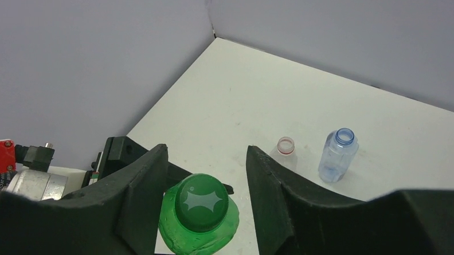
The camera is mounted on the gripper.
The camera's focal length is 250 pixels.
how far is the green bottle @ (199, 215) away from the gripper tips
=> Approx. 3.8 centimeters.
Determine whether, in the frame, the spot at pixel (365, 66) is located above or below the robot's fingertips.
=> Above.
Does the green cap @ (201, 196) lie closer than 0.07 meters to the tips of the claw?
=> Yes.
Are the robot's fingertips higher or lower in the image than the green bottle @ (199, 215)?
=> Higher.
